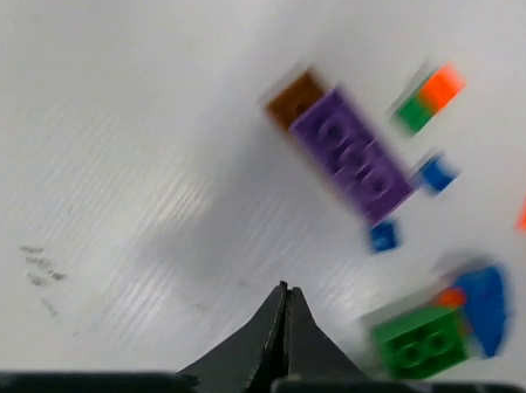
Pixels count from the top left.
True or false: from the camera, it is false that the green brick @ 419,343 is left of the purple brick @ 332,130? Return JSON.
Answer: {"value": "true"}
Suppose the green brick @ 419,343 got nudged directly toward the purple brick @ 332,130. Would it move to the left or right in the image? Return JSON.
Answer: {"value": "left"}
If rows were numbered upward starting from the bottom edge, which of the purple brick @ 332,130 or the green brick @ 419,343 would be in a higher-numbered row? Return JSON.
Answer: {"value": "the purple brick"}
